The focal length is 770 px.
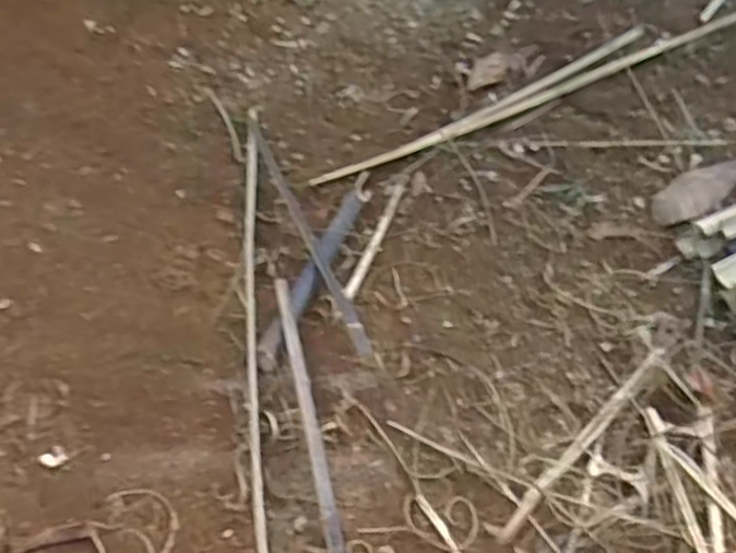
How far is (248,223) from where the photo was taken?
107.6 centimetres

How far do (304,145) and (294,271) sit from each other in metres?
0.234

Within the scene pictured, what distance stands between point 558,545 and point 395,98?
72.5cm

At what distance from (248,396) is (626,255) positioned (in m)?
0.532

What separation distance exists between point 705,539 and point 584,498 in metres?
0.122

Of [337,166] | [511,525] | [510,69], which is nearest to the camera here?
[511,525]

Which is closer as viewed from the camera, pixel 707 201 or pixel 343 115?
pixel 707 201

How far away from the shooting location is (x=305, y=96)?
4.054 ft

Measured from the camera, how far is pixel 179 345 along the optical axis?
0.972 m

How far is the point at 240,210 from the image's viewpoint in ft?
3.610

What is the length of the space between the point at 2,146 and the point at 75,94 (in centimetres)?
14.8

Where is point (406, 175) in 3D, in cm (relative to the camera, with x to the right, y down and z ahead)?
(5.7, -14.7, 111.7)

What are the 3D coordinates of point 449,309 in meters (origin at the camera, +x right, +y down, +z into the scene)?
(0.105, 0.043, 0.990)

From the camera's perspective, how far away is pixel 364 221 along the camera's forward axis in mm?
1078

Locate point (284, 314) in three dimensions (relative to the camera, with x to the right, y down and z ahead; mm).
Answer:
(-104, 47, 956)

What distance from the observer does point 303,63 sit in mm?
1284

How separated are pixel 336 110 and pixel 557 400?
582 mm

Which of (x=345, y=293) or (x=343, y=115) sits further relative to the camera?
(x=343, y=115)

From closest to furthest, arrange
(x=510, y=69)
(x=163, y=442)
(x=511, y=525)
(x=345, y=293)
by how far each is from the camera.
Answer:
(x=511, y=525) < (x=163, y=442) < (x=345, y=293) < (x=510, y=69)

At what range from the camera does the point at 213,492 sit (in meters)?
0.850

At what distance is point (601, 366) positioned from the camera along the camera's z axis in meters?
0.935

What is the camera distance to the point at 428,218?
1.084m
